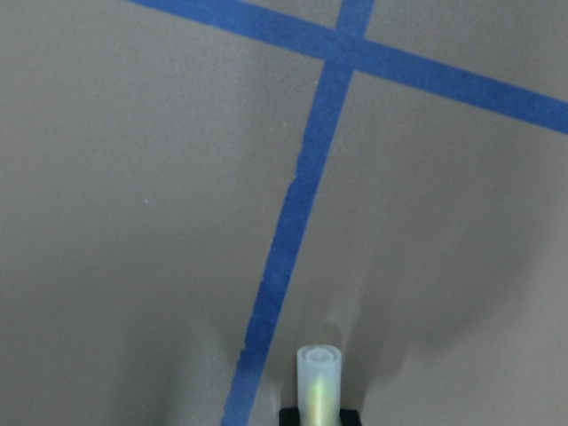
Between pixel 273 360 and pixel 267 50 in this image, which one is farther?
pixel 273 360

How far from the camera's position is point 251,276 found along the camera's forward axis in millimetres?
151

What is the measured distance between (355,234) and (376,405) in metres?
0.071

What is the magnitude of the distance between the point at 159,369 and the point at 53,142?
0.091 m

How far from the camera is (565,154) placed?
14.6 cm

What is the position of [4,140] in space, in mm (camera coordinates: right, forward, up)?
(-95, 139, 24)

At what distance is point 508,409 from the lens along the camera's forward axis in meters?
0.166

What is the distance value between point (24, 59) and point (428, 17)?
0.134 m

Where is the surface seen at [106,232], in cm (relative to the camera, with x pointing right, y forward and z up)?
(-6.3, 14.6, -0.8)

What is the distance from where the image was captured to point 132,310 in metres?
0.152

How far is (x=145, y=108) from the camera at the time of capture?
0.138 meters

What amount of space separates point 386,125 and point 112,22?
97mm

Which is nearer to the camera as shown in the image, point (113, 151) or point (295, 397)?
point (113, 151)

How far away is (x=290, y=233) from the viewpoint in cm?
14.8

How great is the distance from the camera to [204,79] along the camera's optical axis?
13.7 cm

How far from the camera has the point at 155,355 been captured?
156 millimetres

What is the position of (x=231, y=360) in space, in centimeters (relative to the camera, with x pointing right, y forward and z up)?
(-2.0, 15.8, -5.7)

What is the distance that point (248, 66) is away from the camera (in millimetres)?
137

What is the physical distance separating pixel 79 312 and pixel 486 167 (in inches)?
6.19

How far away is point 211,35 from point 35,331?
12.5 cm

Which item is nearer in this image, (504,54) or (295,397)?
(504,54)
